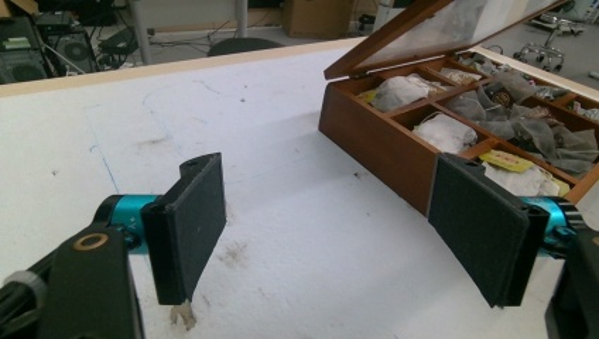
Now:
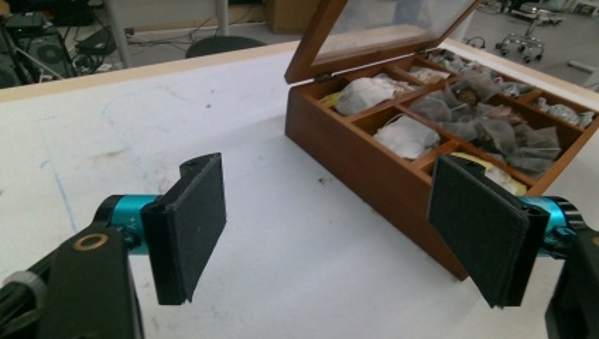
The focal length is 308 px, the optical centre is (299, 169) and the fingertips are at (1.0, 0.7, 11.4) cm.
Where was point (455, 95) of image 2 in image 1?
[489, 96]
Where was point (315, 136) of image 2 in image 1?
[351, 131]
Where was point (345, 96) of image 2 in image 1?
[381, 93]
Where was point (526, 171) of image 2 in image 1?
[567, 171]
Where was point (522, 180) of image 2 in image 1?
[564, 178]
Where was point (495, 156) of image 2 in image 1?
[535, 155]
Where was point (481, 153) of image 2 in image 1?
[520, 151]
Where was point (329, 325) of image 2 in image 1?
[373, 311]
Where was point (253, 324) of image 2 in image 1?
[299, 306]
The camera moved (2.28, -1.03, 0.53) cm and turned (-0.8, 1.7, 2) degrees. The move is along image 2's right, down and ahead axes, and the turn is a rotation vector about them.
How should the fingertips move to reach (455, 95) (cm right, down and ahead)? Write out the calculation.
Match in image 1: (489, 96)
Lens distortion: small
With the camera's turn undone = (489, 96) rotated by (0.8, -1.7, -2) degrees = (475, 86)
Disparity in x = 475 − 455 = 20 px
Pixels from centre = 475 − 299 = 176 px
Depth = (focal length × move right − pixels from centre × move ahead) ÷ disparity = (308 × 2.28 − 176 × 0.53) ÷ 20 = (702.24 − 93.28) ÷ 20 = 608.96 ÷ 20 = 30.4 cm
Right of the camera = (x − centre x) × depth ÷ focal length = (455 − 299) × 30.4 ÷ 308 = 15.4 cm
Down from the camera = (y − centre y) × depth ÷ focal length = (95 − 169) × 30.4 ÷ 308 = -7.3 cm
From the fingertips = (right, down, depth) − fingertips = (15.4, -7.3, 30.4) − (1.0, 0.7, 11.4) = (14.4, -8.0, 19.0) cm
Would closing now pinch that exact spot? no
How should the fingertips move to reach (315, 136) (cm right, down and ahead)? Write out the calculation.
Match in image 1: (351, 131)
Lens distortion: small
With the camera's turn undone = (351, 131) rotated by (0.8, -1.7, -2) degrees = (340, 125)
Disparity in x = 340 − 315 = 25 px
Pixels from centre = 340 − 299 = 41 px
Depth = (focal length × move right − pixels from centre × move ahead) ÷ disparity = (308 × 2.28 − 41 × 0.53) ÷ 25 = (702.24 − 21.73) ÷ 25 = 680.51 ÷ 25 = 27.2 cm
Right of the camera = (x − centre x) × depth ÷ focal length = (315 − 299) × 27.2 ÷ 308 = 1.4 cm
Down from the camera = (y − centre y) × depth ÷ focal length = (136 − 169) × 27.2 ÷ 308 = -2.9 cm
From the fingertips = (right, down, depth) − fingertips = (1.4, -2.9, 27.2) − (1.0, 0.7, 11.4) = (0.4, -3.6, 15.8) cm
Would closing now pinch that exact spot? no
